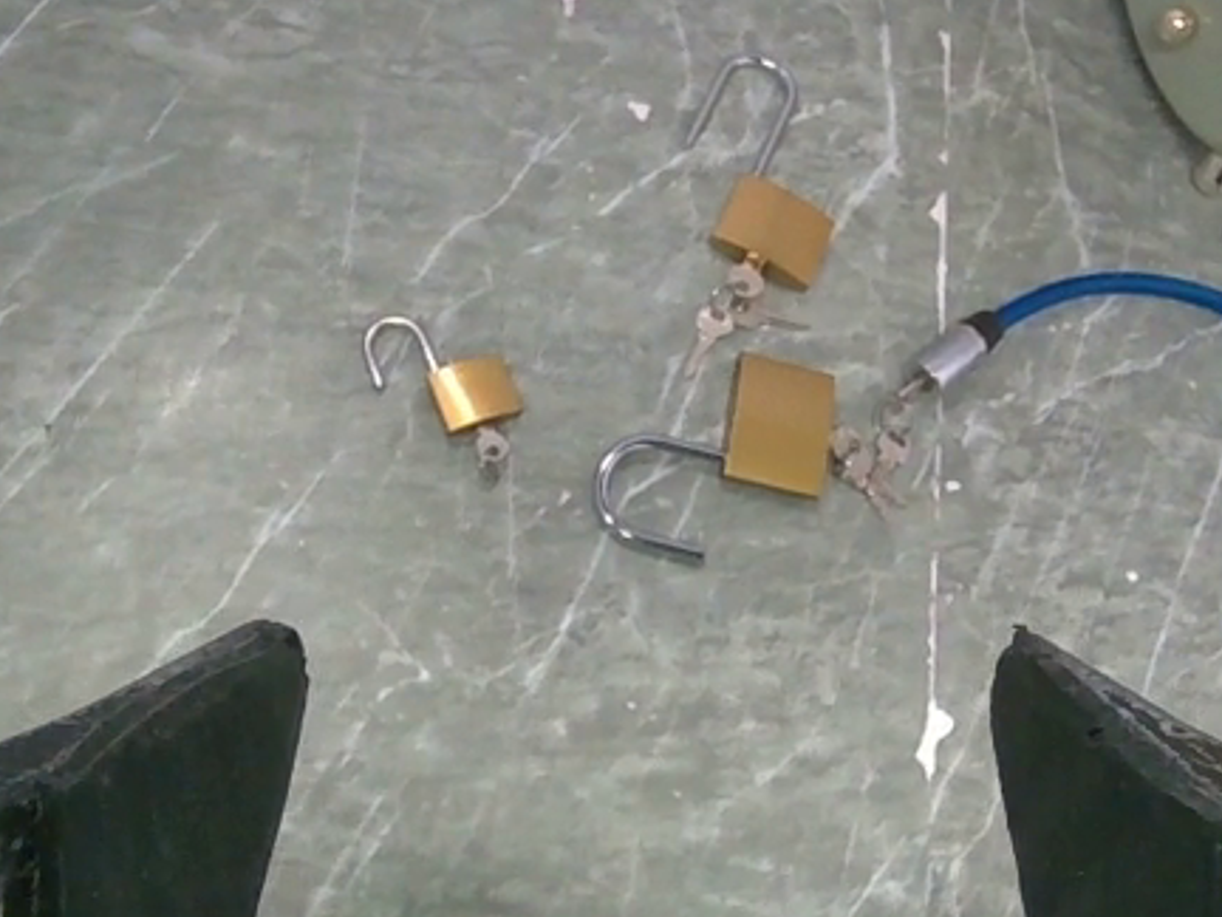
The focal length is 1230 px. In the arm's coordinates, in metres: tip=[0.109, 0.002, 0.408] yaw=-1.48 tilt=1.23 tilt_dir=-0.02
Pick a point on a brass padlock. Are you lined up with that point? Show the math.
Brass padlock: at (476, 397)
Where the gripper would land, going straight down: (390, 835)
Error right in the image: about 0.022 m
Error up in the image: about 0.197 m
Image right, in the arm's axes = (cos(yaw), sin(yaw)) = (cos(-1.48), sin(-1.48)) = (0.091, -0.996)
Image up, in the arm's axes = (-sin(yaw), cos(yaw)) = (0.996, 0.091)
Move = error right * image right + error up * image up = 0.022 * (0.091, -0.996) + 0.197 * (0.996, 0.091) = (0.198, -0.004) m
Goal = tip + move = (0.109, 0.002) + (0.198, -0.004) = (0.307, -0.002) m
Length of the move = sqrt(0.198^2 + (-0.004)^2) = 0.198 m
Lined up (within 0.02 m)? 0.198 >= 0.02, so no
